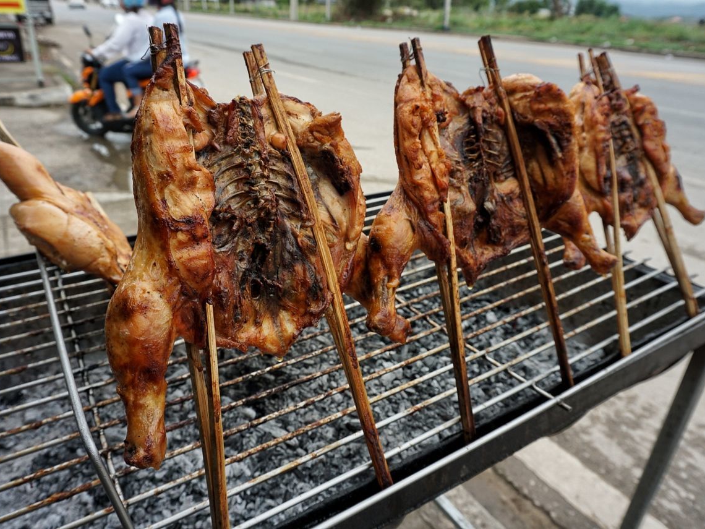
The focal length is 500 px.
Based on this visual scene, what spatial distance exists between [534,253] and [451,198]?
462mm

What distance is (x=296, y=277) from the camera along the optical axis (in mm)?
1793

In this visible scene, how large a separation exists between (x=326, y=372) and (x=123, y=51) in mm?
6888

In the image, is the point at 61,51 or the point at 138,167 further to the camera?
the point at 61,51

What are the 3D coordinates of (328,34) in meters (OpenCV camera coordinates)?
(-0.97, -9.34, 20.26)

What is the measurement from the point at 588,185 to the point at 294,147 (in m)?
1.84

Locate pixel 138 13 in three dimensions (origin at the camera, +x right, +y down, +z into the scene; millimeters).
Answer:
(-2984, -3496, 6904)

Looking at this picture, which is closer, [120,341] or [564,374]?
[120,341]

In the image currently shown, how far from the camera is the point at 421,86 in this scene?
6.39ft

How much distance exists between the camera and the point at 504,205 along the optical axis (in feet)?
7.93

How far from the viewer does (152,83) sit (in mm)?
1423

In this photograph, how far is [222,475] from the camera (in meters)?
1.47

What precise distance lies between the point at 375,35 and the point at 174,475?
20778mm

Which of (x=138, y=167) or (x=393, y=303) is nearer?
(x=138, y=167)

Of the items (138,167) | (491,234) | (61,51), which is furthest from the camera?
(61,51)

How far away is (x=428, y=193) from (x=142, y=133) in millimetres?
1062

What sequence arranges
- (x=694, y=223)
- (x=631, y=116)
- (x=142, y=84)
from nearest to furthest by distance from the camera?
1. (x=631, y=116)
2. (x=694, y=223)
3. (x=142, y=84)

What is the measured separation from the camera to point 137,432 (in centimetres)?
150

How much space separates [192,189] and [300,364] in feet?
4.84

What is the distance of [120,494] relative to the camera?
6.11ft

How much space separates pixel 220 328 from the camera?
1669mm

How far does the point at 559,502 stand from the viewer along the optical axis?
125 inches

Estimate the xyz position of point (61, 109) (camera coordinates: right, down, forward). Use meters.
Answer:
(-5.91, -3.15, 10.05)
